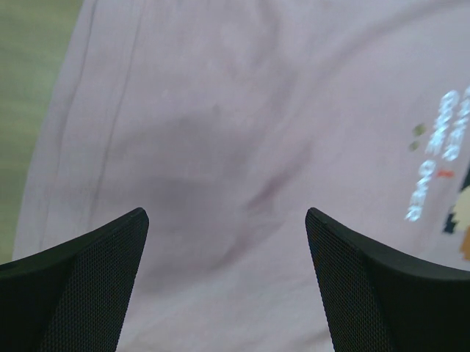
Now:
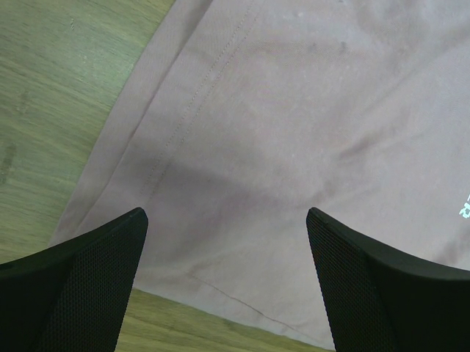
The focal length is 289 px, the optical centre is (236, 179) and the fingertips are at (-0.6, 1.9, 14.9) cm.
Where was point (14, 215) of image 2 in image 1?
out of view
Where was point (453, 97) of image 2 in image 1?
[356, 117]
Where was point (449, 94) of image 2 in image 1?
[349, 117]
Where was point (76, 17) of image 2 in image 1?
out of view
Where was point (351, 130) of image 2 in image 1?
[254, 177]
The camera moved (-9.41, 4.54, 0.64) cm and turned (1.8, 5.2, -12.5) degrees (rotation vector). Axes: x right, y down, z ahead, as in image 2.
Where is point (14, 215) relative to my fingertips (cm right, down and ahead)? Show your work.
Same point in image 1: out of view, so can't triangulate
Estimated depth ≈ 16.0 cm
Right of the camera ≈ -12.5 cm
Down from the camera ≈ 2.0 cm
Offset = (right, down, depth) - fingertips = (-12.5, 2.0, 16.0) - (-0.6, 1.9, 14.9) = (-11.9, 0.1, 1.1) cm
Would closing now pinch that exact spot? no
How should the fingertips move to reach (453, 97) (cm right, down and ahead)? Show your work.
Same point in image 1: (356, 117)
Lens distortion: small
With the camera's turn undone = (356, 117) rotated by (-1.8, -5.2, 12.5) degrees = (335, 152)
Shift in x = 335 - 453 = -118 px
Pixels from centre = 335 - 236 = 99 px
Depth = (focal length * move right - pixels from centre * move ahead) / shift = (289 * (-9.41) - 99 * 0.64) / (-118) = (-2719.49 - 63.36) / (-118) = -2782.85 / (-118) = 23.6 cm
Right of the camera ≈ 18.0 cm
Down from the camera ≈ -6.8 cm
Offset = (right, down, depth) - fingertips = (18.0, -6.8, 23.6) - (-0.6, 1.9, 14.9) = (18.6, -8.7, 8.7) cm
Would closing now pinch that exact spot? no
